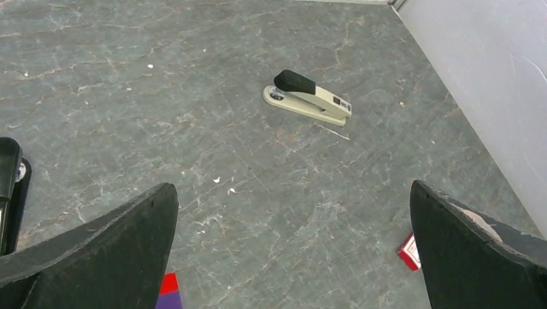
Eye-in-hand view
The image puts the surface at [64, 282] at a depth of 7.9 cm.
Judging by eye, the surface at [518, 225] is 75.9 cm from the camera.
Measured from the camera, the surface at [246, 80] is 66.7 cm away.
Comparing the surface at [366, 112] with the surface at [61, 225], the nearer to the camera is the surface at [61, 225].
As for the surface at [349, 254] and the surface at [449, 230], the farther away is the surface at [349, 254].
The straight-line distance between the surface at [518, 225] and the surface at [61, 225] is 76.9 cm.
